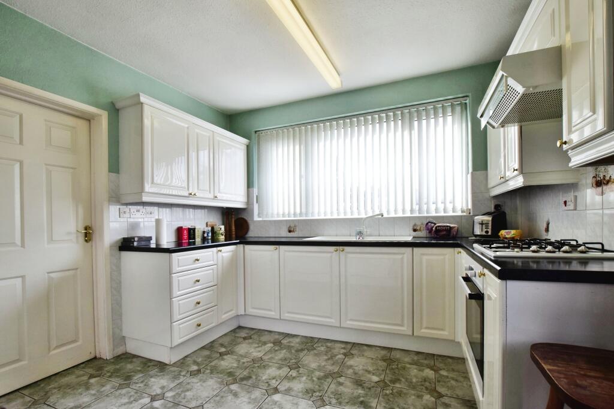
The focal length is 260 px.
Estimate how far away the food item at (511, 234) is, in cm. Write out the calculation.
Opposite edges: (498, 234), (522, 234)
Real size ~ 18.7 cm
Size in the image = 522 - 498 = 24 px
Distance from the camera = focal length * real size / size in the image = 260 * 18.7 / 24 = 202.6 cm
